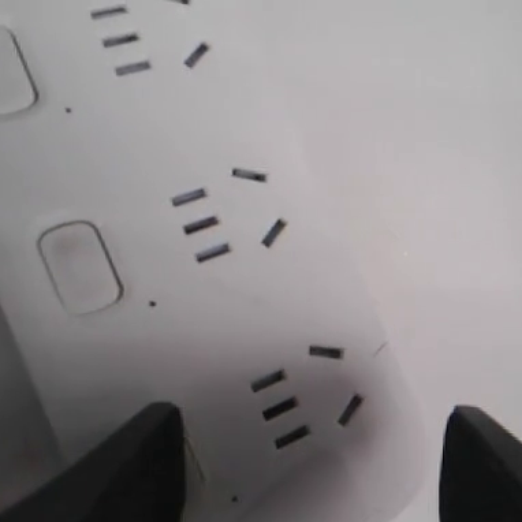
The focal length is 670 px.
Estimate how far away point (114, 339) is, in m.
0.13
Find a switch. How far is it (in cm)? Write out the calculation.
Position in the image: (81, 267)
Edge pixels: (62, 226), (98, 310)
Apparent size = sqrt((98 - 62)^2 + (310 - 226)^2) = 91 px
Physical size ≈ 1.8 cm
Distance = focal length * physical size / apparent size = 670 * 1.8 / 91 = 13.3 cm
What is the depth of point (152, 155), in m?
0.14
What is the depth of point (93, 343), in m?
0.13
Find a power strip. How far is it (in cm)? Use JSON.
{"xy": [280, 343], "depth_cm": 14.3}
